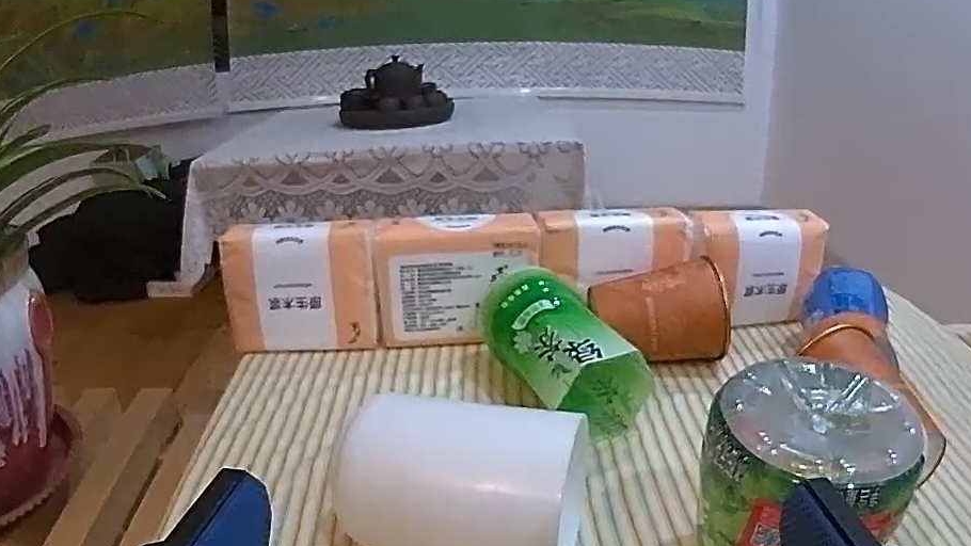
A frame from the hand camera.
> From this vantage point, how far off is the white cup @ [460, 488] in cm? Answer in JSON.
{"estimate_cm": 23.8}
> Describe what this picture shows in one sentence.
Several cups and a clear container with a green label sit on a striped surface in front of a row of orange and white packages, with a dark tea set on a lace-covered table behind.
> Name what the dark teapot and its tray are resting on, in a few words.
a table with a white lace cloth
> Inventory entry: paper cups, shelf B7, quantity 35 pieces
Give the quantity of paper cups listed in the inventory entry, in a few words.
35 pieces
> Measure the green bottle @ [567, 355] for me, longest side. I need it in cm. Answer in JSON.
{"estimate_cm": 12.2}
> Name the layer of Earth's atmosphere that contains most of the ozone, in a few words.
the stratosphere
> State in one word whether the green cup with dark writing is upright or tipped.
Tipped
